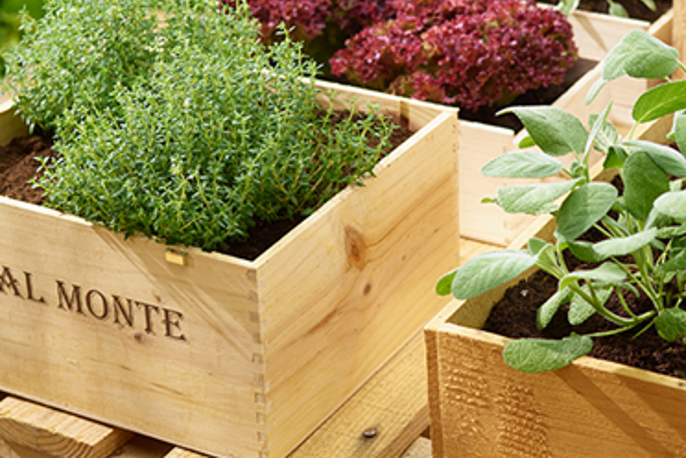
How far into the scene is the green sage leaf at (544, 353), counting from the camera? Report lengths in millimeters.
1229 millimeters
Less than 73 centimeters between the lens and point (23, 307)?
no
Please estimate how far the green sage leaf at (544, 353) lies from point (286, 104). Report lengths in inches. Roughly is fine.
13 inches
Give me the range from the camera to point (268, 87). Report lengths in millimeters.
1451 millimeters
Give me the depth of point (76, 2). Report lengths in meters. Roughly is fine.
1.53 meters
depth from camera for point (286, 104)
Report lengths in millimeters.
1410 millimeters
